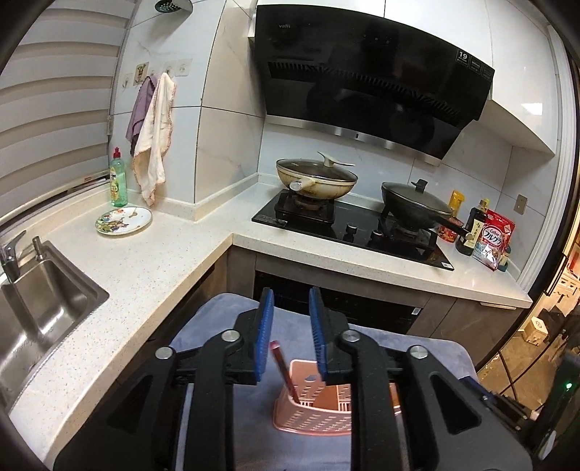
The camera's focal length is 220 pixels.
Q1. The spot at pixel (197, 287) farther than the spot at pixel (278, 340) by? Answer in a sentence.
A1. My estimate is 84 millimetres.

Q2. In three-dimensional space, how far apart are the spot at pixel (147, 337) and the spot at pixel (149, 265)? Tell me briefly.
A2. ~184 millimetres

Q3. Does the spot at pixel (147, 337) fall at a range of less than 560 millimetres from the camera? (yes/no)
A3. Yes

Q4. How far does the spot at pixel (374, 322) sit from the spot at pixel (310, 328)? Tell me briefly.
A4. About 378 millimetres apart.

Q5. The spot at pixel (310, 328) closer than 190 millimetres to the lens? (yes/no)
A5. No

